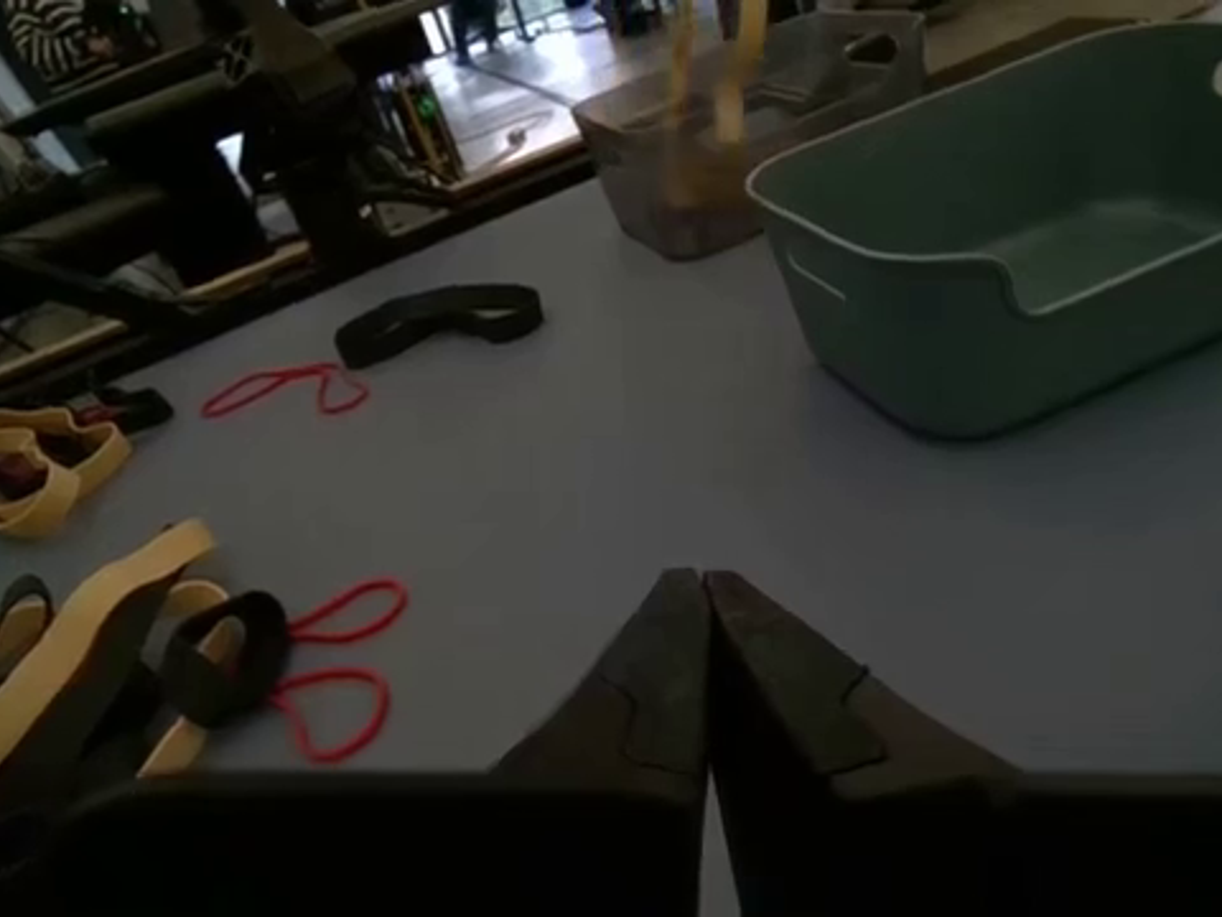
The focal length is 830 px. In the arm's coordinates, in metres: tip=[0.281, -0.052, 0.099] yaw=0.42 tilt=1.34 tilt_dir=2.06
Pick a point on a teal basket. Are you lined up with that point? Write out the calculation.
Teal basket: pixel (1083, 212)
Where the gripper would land if it went straight down: below the image
Offset right in the image ~ 0.181 m
Offset up in the image ~ 0.307 m
Image right, in the arm's axes = (cos(yaw), sin(yaw)) = (cos(0.42), sin(0.42)) = (0.913, 0.408)
Image up, in the arm's axes = (-sin(yaw), cos(yaw)) = (-0.408, 0.913)
Move = offset right * image right + offset up * image up = 0.181 * (0.913, 0.408) + 0.307 * (-0.408, 0.913) = (0.040, 0.354) m
Target = tip + move = (0.281, -0.052) + (0.040, 0.354) = (0.321, 0.302) m
Distance to move = sqrt(0.040**2 + 0.354**2) = 0.356 m
Lined up (within 0.02 m)? 0.356 >= 0.02, so no
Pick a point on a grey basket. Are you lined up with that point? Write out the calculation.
Grey basket: pixel (714, 217)
Where the gripper would land if it went straight down: below the image
Offset right in the image ~ 0.014 m
Offset up in the image ~ 0.406 m
Image right, in the arm's axes = (cos(yaw), sin(yaw)) = (cos(0.42), sin(0.42)) = (0.913, 0.408)
Image up, in the arm's axes = (-sin(yaw), cos(yaw)) = (-0.408, 0.913)
Move = offset right * image right + offset up * image up = 0.014 * (0.913, 0.408) + 0.406 * (-0.408, 0.913) = (-0.153, 0.376) m
Target = tip + move = (0.281, -0.052) + (-0.153, 0.376) = (0.128, 0.324) m
Distance to move = sqrt((-0.153)**2 + 0.376**2) = 0.406 m
Lined up (within 0.02 m)? 0.406 >= 0.02, so no
